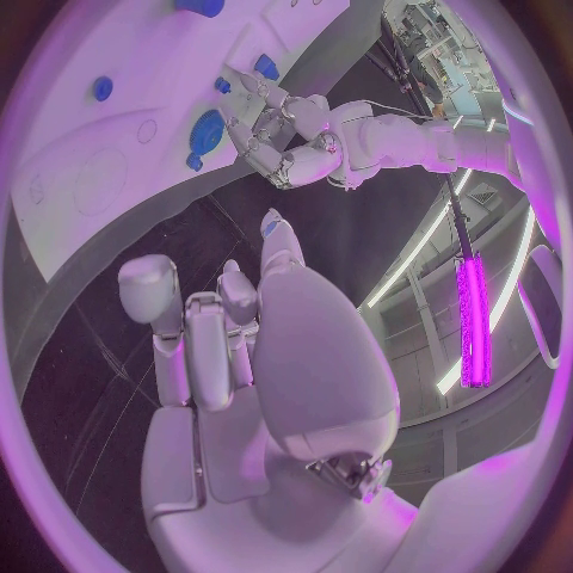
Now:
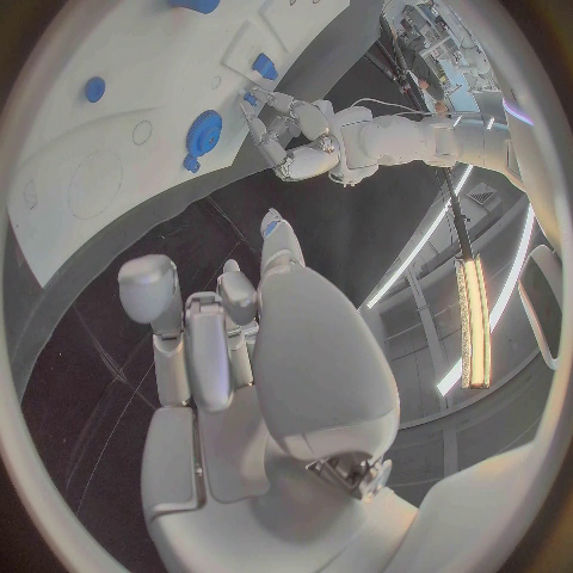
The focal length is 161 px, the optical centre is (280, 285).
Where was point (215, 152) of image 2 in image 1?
[217, 150]
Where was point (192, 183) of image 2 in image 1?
[195, 181]
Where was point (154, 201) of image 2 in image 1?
[157, 198]
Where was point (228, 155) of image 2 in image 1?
[230, 154]
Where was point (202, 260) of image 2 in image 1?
[203, 258]
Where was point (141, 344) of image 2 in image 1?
[142, 342]
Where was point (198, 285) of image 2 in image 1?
[199, 284]
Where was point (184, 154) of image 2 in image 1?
[187, 153]
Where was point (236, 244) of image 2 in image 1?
[238, 242]
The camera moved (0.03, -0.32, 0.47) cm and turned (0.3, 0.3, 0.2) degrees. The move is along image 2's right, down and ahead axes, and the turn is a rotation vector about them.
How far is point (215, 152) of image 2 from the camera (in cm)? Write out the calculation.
Match in image 1: (217, 150)
Lens distortion: too large to triangulate
Depth by eye ≈ 24.8 cm
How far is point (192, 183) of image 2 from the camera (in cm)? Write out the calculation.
Match in image 1: (195, 181)
Lens distortion: too large to triangulate
Depth by eye ≈ 26.1 cm
